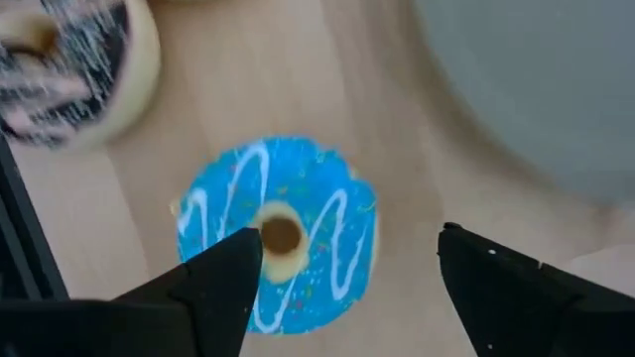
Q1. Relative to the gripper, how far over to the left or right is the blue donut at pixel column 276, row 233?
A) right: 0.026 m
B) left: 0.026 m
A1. B) left: 0.026 m

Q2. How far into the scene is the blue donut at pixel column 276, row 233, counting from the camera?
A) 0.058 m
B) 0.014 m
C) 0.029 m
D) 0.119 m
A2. D) 0.119 m

